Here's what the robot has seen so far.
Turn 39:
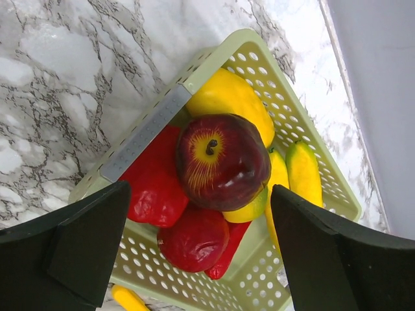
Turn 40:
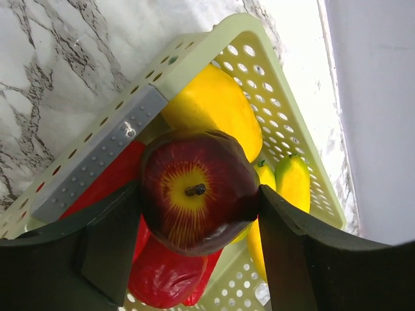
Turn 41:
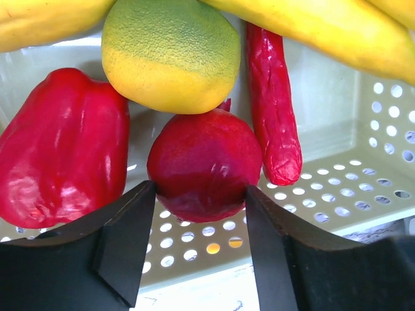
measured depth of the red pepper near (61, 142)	13.2 cm
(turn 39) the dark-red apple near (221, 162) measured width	6.4 cm
